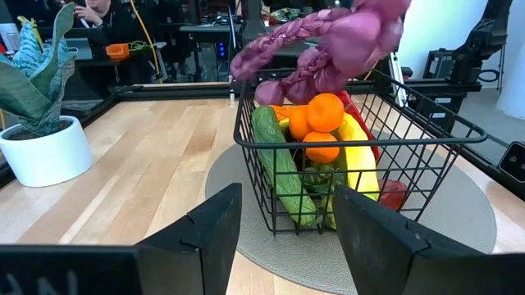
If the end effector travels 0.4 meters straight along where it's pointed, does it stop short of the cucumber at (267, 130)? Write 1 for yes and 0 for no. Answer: 0
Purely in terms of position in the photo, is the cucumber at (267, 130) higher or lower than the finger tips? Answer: Higher
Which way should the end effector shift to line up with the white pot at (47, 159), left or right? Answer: Left
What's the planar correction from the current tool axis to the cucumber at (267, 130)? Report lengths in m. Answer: 0.008 meters left and 0.026 meters down
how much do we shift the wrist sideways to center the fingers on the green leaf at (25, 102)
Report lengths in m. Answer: 0.318 meters left
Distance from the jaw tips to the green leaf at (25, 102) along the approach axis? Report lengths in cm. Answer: 24.0 centimeters
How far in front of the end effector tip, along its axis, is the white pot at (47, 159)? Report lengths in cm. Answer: 24.3 centimeters
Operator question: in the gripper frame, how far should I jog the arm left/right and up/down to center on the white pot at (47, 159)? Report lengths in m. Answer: 0.315 meters left and 0.082 meters down
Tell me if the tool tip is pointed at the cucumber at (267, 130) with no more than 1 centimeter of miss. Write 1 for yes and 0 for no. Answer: 0
